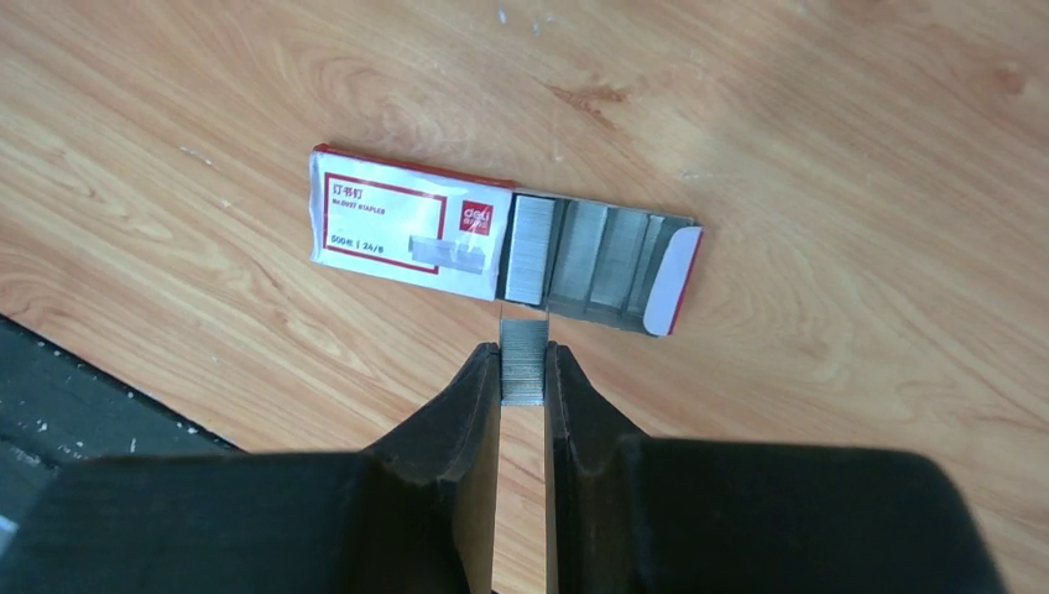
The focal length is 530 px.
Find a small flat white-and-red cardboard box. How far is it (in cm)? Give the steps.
Pixel: (408, 235)
Opposite edges: (309, 202), (688, 279)
Apparent size = √((688 - 309)² + (279 - 202)²) = 387 px
Actual size ≈ 12.7 cm
Distance from the camera = focal length · actual size / apparent size = 530 · 12.7 / 387 = 17.4 cm
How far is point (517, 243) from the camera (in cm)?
17.2
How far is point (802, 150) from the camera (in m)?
0.157
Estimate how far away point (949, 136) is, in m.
0.149
